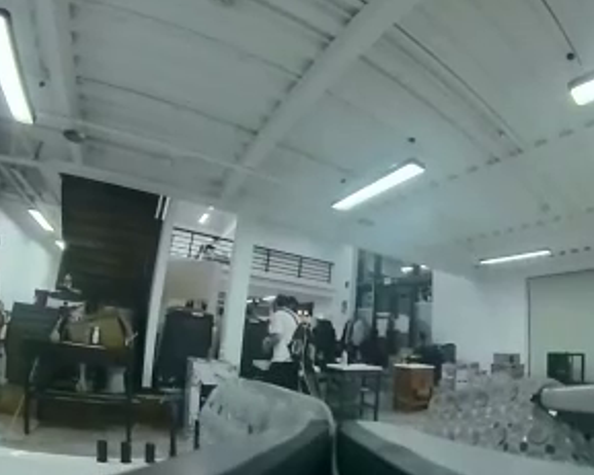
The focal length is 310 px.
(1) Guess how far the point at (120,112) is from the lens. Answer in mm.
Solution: I'd say 2633 millimetres.
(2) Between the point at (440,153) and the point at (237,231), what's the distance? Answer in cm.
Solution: 256.2 centimetres
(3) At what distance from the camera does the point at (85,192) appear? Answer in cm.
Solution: Maybe 379.0 centimetres.
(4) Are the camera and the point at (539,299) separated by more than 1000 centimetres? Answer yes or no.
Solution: No
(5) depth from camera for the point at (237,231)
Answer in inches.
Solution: 156.6 inches or so.
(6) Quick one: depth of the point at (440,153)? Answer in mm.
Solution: Around 2699 millimetres.
